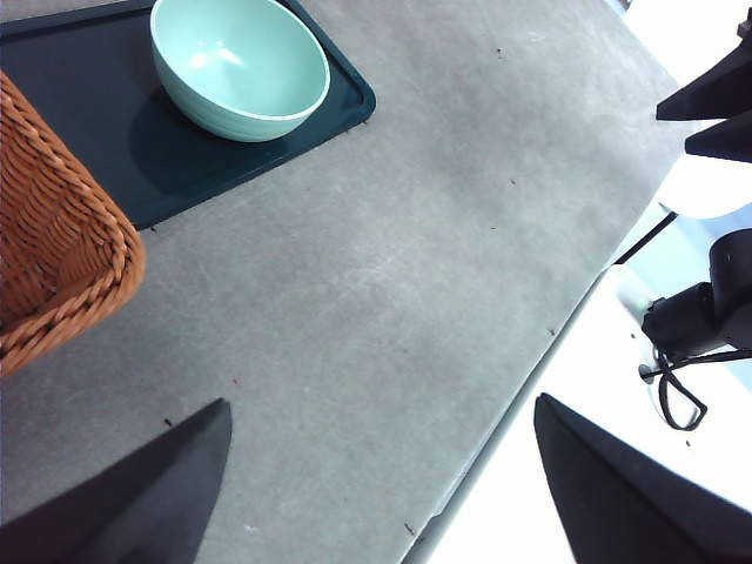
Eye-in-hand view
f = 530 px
Right now, the wicker basket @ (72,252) is 22.6 cm from the gripper tips.
